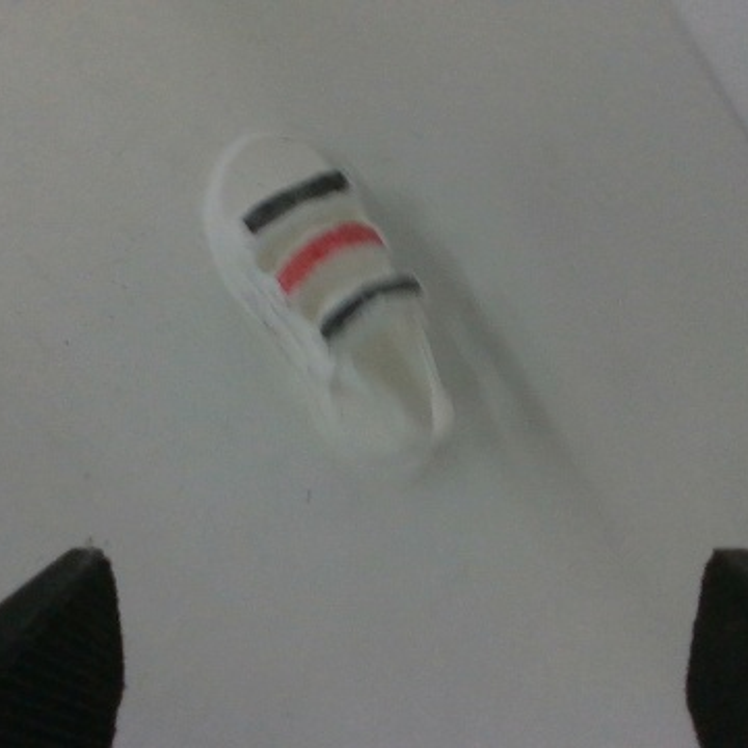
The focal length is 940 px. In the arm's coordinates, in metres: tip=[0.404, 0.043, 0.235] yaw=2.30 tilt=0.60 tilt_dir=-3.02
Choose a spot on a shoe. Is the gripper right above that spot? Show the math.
Shoe: pixel (325, 291)
Spot straight below the gripper: (145, 552)
Error right in the picture ≈ 0.050 m
Error up in the picture ≈ 0.086 m
Picture right, in the arm's axes = (cos(yaw), sin(yaw)) = (cos(2.30), sin(2.30)) = (-0.666, 0.746)
Picture up, in the arm's axes = (-sin(yaw), cos(yaw)) = (-0.746, -0.666)
Move = error right · picture right + error up · picture up = 0.050 · (-0.666, 0.746) + 0.086 · (-0.746, -0.666) = (-0.097, -0.020) m
New position = tip + move = (0.404, 0.043) + (-0.097, -0.020) = (0.307, 0.023) m
Length of the move = √((-0.097)² + (-0.020)²) = 0.099 m
Lined up (within 0.02 m)? 0.099 ≥ 0.02, so no
